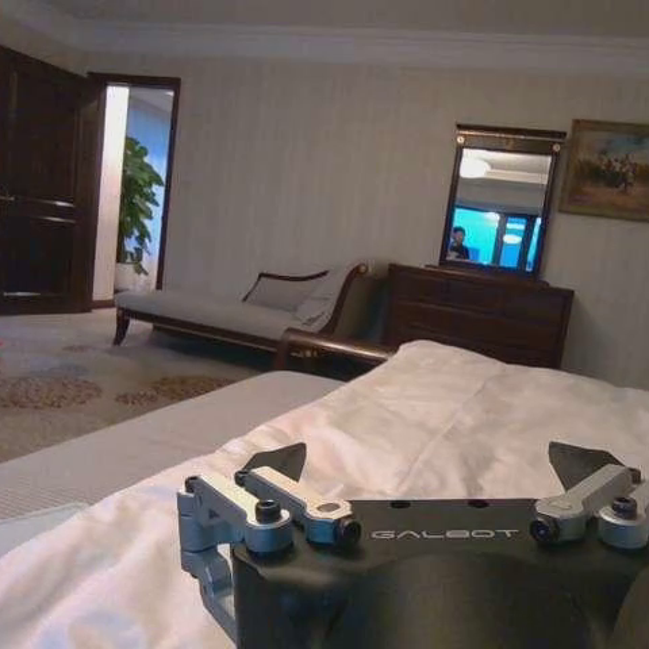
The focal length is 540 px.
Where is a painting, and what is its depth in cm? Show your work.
Location: (632, 171)
Endpoints: (626, 219), (637, 125)
Apparent size = sqrt((637 - 626)^2 + (219 - 125)^2) = 95 px
Real size: about 58.1 cm
Distance from the camera = focal length * real size / apparent size = 540 * 58.1 / 95 = 330.3 cm
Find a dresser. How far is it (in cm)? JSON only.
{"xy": [479, 314], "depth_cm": 321.0}
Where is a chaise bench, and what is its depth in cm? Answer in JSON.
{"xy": [235, 314], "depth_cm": 345.9}
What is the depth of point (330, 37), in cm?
375.9
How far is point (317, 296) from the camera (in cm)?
354.4
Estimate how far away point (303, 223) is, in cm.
394.2
